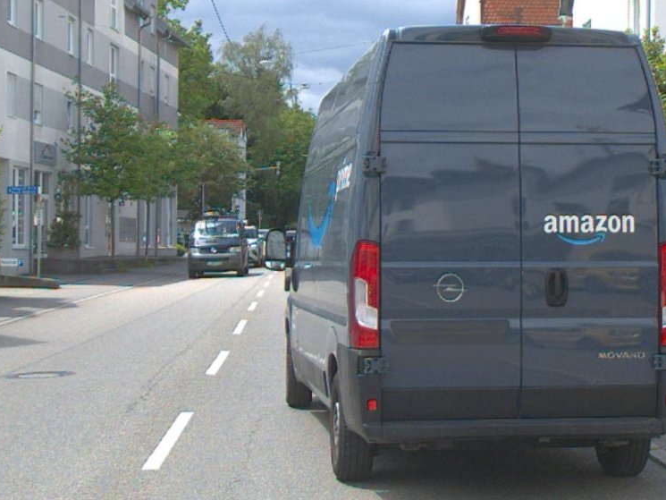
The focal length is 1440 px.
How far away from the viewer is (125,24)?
211 ft

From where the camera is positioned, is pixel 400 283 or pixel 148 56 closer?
pixel 400 283

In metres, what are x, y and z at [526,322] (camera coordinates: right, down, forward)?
(1.10, 0.39, 8.21)

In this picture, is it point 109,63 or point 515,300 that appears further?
point 109,63

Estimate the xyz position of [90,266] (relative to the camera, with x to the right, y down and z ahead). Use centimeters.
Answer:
(-840, 57, 5018)

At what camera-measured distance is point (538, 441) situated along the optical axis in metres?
9.12

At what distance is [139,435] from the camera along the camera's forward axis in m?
11.1

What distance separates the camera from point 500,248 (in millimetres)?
8195

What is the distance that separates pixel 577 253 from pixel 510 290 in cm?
44

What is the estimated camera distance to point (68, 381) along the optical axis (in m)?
15.0

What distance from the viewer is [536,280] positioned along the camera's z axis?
8196 mm

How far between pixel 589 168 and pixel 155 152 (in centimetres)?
4517

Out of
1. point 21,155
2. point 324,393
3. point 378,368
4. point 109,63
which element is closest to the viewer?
point 378,368

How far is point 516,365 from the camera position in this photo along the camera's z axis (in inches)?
323

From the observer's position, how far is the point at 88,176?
2102 inches

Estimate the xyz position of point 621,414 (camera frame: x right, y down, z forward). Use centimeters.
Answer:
(166, 90, 829)

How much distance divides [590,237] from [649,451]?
4.87 feet

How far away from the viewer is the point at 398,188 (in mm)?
8106

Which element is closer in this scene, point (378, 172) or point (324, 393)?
point (378, 172)

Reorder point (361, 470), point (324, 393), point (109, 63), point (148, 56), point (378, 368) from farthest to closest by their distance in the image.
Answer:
point (148, 56)
point (109, 63)
point (324, 393)
point (361, 470)
point (378, 368)

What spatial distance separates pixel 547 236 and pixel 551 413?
962mm

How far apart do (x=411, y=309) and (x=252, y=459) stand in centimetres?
242

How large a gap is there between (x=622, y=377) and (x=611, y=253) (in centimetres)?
68
